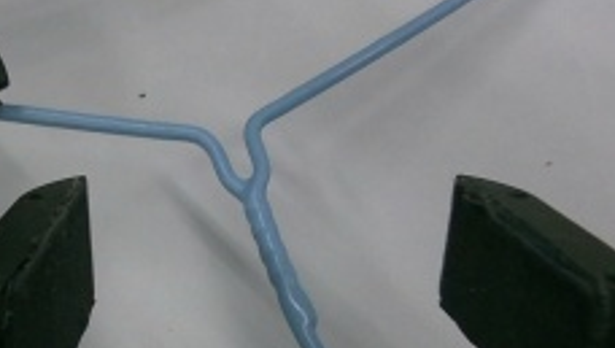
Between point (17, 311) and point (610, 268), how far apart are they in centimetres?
6.9

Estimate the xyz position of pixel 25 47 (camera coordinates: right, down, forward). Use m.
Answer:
(-0.100, -0.045, 0.196)

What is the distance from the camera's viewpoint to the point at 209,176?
0.17 meters

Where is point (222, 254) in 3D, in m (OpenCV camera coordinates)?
(-0.023, 0.022, 0.158)

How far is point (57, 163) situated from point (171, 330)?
65 mm

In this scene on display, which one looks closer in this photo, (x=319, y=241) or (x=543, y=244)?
(x=543, y=244)

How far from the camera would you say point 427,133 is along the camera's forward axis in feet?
0.60

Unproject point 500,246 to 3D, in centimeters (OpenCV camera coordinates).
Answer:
(2.7, 1.0, 8.9)

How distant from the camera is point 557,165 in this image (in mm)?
177

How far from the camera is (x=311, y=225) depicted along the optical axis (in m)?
0.16

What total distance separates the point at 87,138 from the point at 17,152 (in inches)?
0.89

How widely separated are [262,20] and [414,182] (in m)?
0.08

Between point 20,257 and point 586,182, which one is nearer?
point 20,257

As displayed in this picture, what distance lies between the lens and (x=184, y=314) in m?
0.15

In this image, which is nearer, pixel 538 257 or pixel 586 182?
pixel 538 257

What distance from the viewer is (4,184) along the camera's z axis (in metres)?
0.17

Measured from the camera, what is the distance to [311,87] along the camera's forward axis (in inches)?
7.46

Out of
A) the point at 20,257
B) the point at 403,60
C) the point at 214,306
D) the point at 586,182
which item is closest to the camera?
the point at 20,257

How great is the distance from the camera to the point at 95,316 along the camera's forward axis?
0.15 m

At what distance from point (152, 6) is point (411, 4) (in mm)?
91

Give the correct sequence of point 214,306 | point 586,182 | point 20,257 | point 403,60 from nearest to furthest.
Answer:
point 20,257, point 214,306, point 586,182, point 403,60

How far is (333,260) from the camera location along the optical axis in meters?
0.16

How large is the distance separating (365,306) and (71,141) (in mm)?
101
